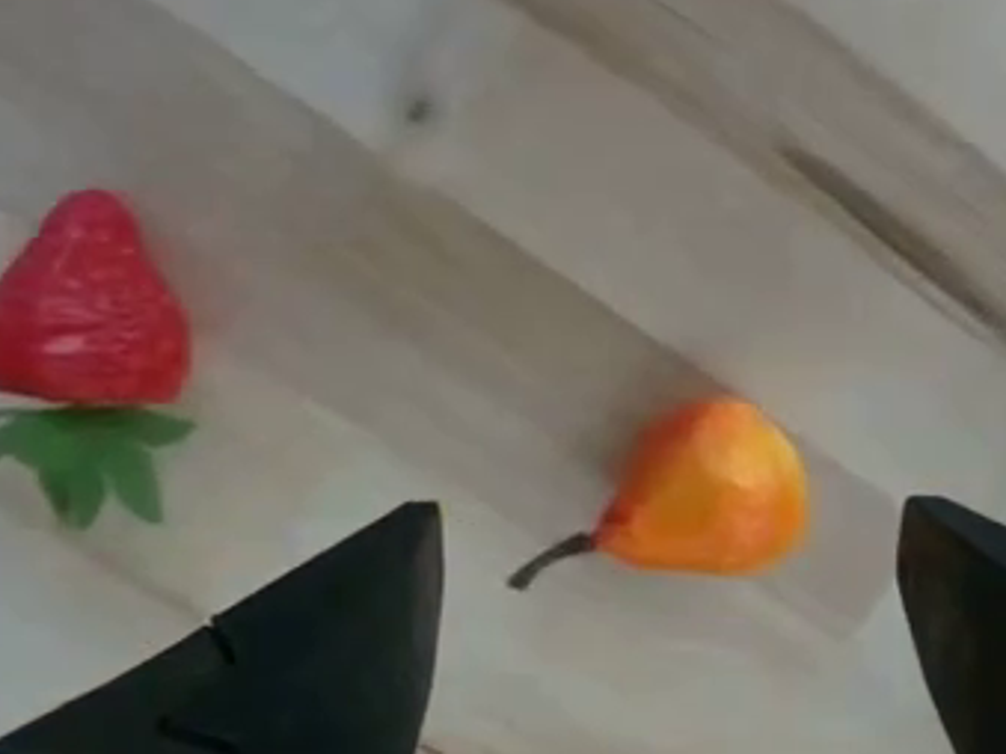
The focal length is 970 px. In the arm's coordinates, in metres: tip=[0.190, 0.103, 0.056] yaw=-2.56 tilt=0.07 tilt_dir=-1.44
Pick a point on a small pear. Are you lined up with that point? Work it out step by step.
Small pear: pixel (698, 488)
Spot straight below the gripper: (652, 376)
Error right in the picture ≈ 0.006 m
Error up in the picture ≈ -0.011 m
Picture right, in the arm's axes = (cos(yaw), sin(yaw)) = (cos(-2.56), sin(-2.56)) = (-0.836, -0.549)
Picture up, in the arm's axes = (-sin(yaw), cos(yaw)) = (0.549, -0.836)
Move = error right × picture right + error up × picture up = 0.006 × (-0.836, -0.549) + (-0.011) × (0.549, -0.836) = (-0.011, 0.006) m
Target = tip + move = (0.190, 0.103) + (-0.011, 0.006) = (0.179, 0.109) m
Distance to move = √((-0.011)² + 0.006²) = 0.013 m
Lined up (within 0.02 m)? 0.013 < 0.02, so yes
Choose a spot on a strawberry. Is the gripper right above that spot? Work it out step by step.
Strawberry: pixel (84, 304)
Spot straight below the gripper: (652, 376)
Error right in the picture ≈ -0.087 m
Error up in the picture ≈ 0.019 m
Picture right, in the arm's axes = (cos(yaw), sin(yaw)) = (cos(-2.56), sin(-2.56)) = (-0.836, -0.549)
Picture up, in the arm's axes = (-sin(yaw), cos(yaw)) = (0.549, -0.836)
Move = error right × picture right + error up × picture up = -0.087 × (-0.836, -0.549) + 0.019 × (0.549, -0.836) = (0.083, 0.032) m
Target = tip + move = (0.190, 0.103) + (0.083, 0.032) = (0.273, 0.135) m
Distance to move = √(0.083² + 0.032²) = 0.089 m
Lined up (within 0.02 m)? 0.089 ≥ 0.02, so no
